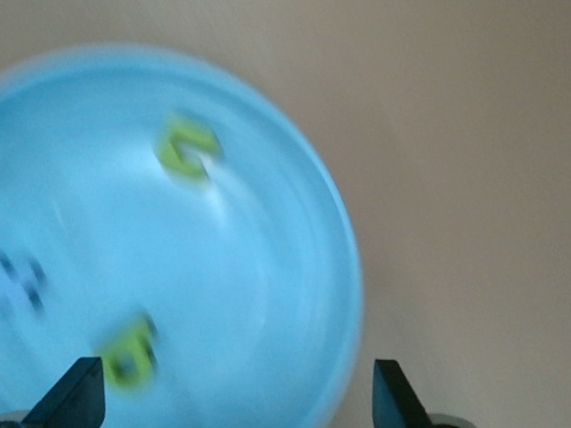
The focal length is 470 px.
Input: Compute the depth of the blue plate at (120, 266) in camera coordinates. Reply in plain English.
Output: Close to 211mm.
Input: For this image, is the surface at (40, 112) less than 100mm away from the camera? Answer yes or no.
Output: no
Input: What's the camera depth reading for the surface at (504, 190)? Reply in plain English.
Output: It's roughly 225mm from the lens.
